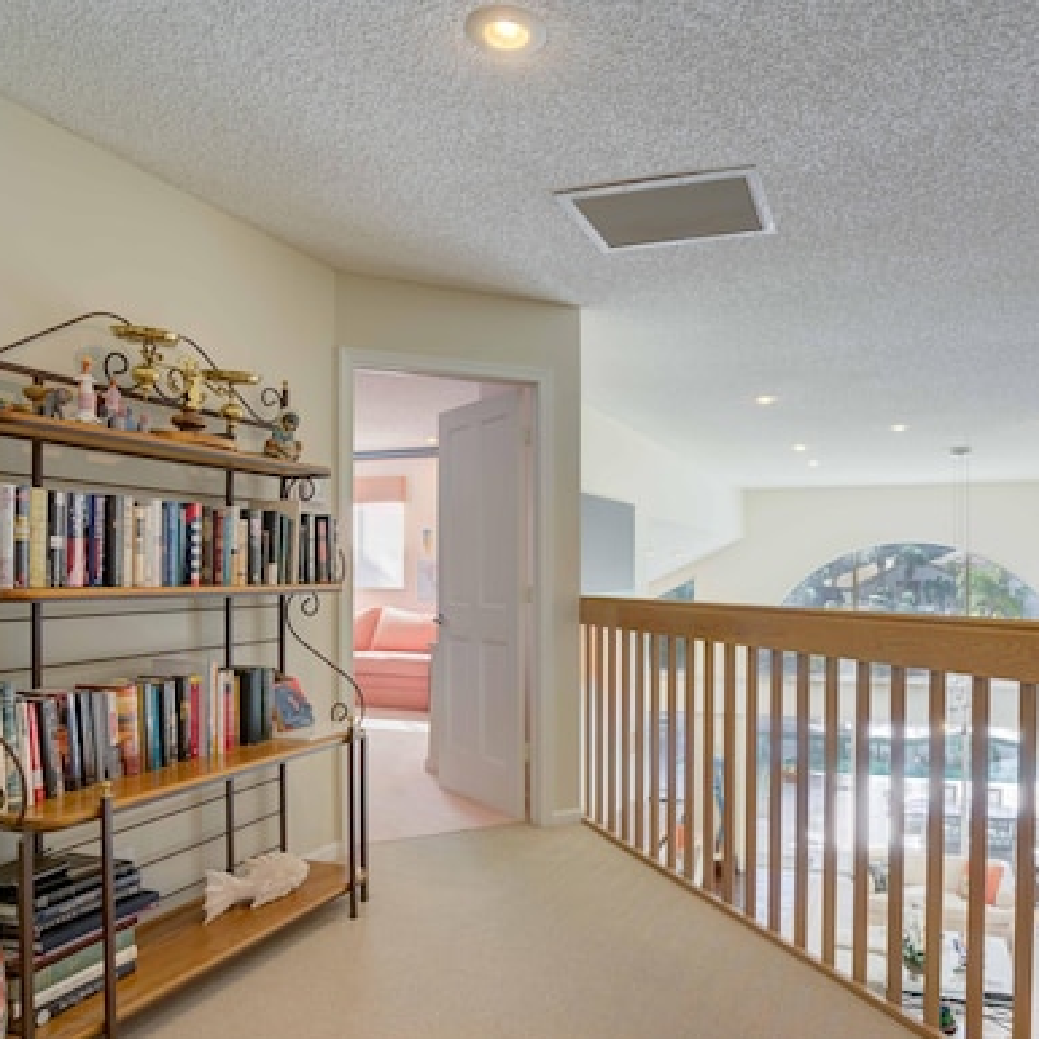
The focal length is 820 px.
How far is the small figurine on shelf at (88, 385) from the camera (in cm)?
204.3
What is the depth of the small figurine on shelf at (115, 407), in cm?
213.5
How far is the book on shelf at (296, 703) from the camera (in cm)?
269.5
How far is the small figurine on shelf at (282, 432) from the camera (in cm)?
272.1
